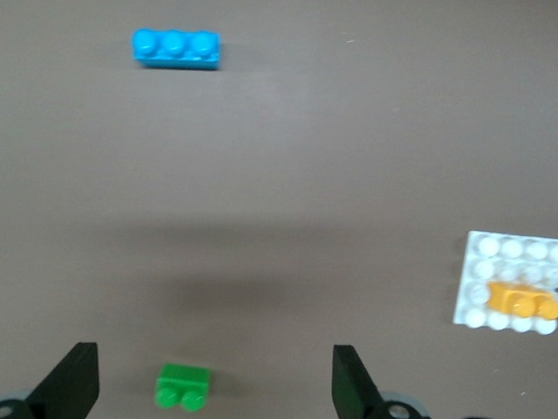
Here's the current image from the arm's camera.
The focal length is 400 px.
The photo shows the green brick located at (185, 386), relative to the yellow block located at (523, 302), on the left.
The green brick located at (185, 386) is the target; the vertical direction the yellow block located at (523, 302) needs to travel in the image is down.
